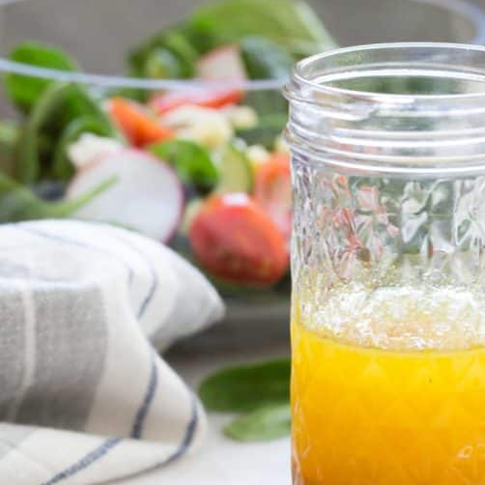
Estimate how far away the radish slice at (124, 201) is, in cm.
76.1
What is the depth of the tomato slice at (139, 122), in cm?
79.5
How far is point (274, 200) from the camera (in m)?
0.765
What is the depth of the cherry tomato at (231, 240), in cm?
74.4
